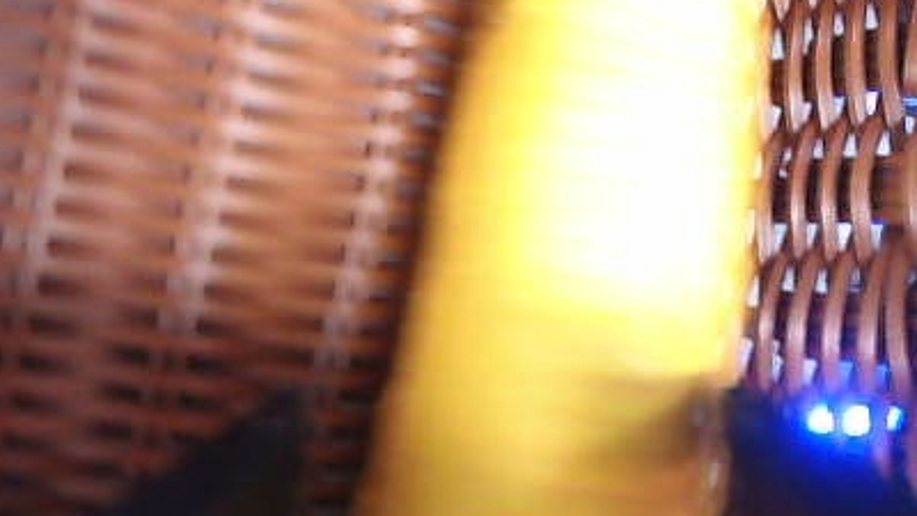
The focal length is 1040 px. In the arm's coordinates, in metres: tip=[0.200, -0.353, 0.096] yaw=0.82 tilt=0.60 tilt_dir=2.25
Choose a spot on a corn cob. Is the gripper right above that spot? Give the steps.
Corn cob: at (578, 347)
Going straight down, the gripper lands at: (511, 419)
Error right in the image ≈ 0.009 m
Error up in the image ≈ 0.010 m
Image right, in the arm's axes = (cos(yaw), sin(yaw)) = (cos(0.82), sin(0.82)) = (0.682, 0.731)
Image up, in the arm's axes = (-sin(yaw), cos(yaw)) = (-0.731, 0.682)
Move = error right · image right + error up · image up = 0.009 · (0.682, 0.731) + 0.010 · (-0.731, 0.682) = (-0.001, 0.013) m
Target = tip + move = (0.200, -0.353) + (-0.001, 0.013) = (0.199, -0.340) m
Length of the move = √((-0.001)² + 0.013²) = 0.013 m
Lined up (within 0.02 m)? 0.013 < 0.02, so yes
